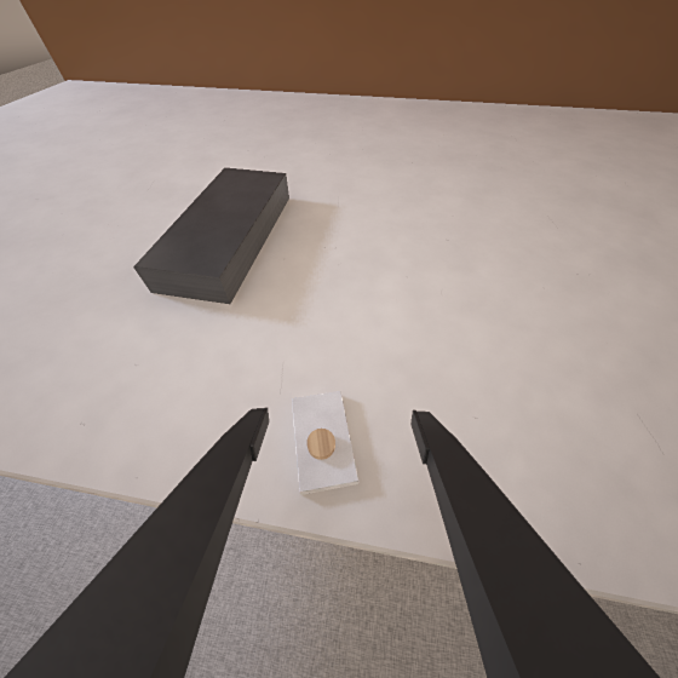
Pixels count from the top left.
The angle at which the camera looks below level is 53°.
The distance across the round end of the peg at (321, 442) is 2.0 centimetres.
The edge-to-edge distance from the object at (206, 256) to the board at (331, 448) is 13.0 centimetres.
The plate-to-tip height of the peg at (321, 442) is 0.7 centimetres.
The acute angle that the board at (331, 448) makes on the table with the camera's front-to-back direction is 10°.
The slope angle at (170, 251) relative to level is 0°.
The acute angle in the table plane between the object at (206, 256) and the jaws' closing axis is 80°.
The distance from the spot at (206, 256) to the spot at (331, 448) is 22.0 centimetres.
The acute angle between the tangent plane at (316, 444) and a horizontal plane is 1°.
